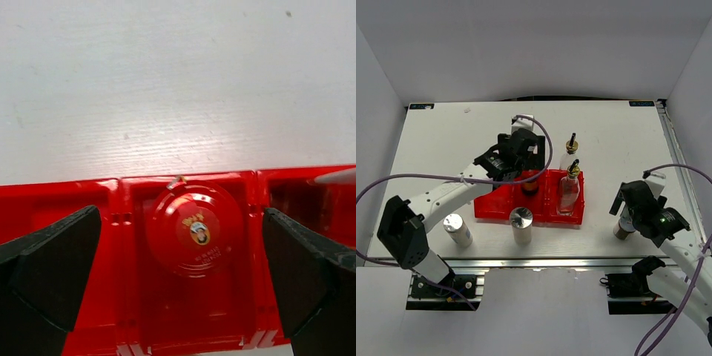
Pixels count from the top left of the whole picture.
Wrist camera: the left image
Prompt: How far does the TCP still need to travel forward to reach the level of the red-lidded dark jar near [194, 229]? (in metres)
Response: 0.014

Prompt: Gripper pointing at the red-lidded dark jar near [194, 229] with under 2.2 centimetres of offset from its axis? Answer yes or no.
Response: No

